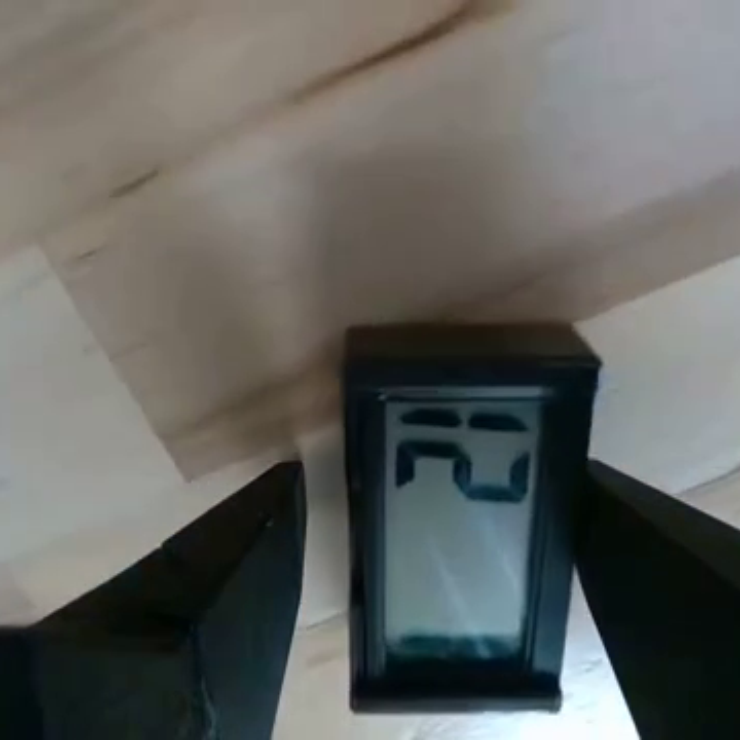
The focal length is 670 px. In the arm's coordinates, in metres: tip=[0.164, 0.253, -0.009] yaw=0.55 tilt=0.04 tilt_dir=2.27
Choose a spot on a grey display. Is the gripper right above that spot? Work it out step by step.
Grey display: at (469, 512)
Spot straight below the gripper: (447, 485)
Gap right in the image ≈ 0.003 m
Gap up in the image ≈ 0.001 m
Image right, in the arm's axes = (cos(yaw), sin(yaw)) = (cos(0.55), sin(0.55)) = (0.853, 0.523)
Image up, in the arm's axes = (-sin(yaw), cos(yaw)) = (-0.523, 0.853)
Move = gap right × image right + gap up × image up = 0.003 × (0.853, 0.523) + 0.001 × (-0.523, 0.853) = (0.002, 0.002) m
Goal = tip + move = (0.164, 0.253) + (0.002, 0.002) = (0.166, 0.255) m
Distance to move = √(0.002² + 0.002²) = 0.003 m
Lined up (within 0.02 m)? 0.003 < 0.02, so yes
